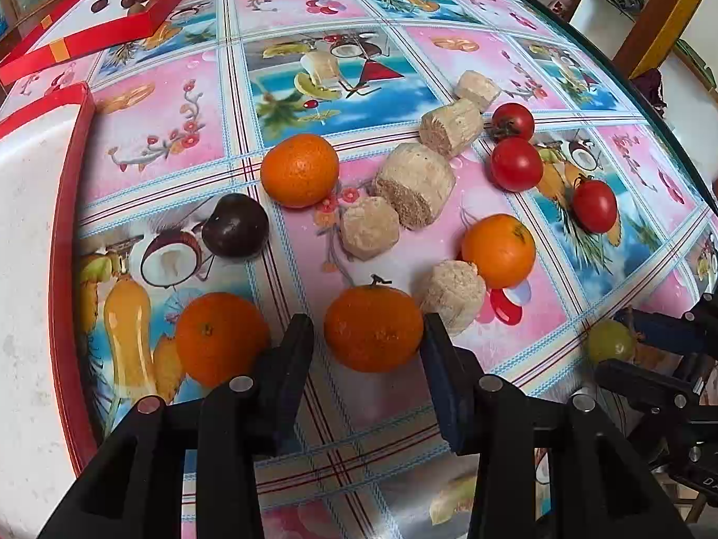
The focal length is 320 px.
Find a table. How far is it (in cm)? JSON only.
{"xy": [286, 26], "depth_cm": 23.4}
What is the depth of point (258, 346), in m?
0.10
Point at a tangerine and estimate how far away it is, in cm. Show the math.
Position in the image: (372, 328)
Edge pixels: (331, 350), (417, 304)
Span in the image = sqrt((417 - 331)^2 + (350 - 304)^2) = 98 px
Actual span: about 3.3 cm
Distance = focal length * actual span / span in the image = 320 * 3.3 / 98 = 10.8 cm
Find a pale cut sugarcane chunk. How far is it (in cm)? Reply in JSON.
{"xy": [452, 296], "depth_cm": 12.1}
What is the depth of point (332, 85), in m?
0.20
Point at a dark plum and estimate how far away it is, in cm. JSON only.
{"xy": [235, 225], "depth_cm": 12.1}
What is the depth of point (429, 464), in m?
0.10
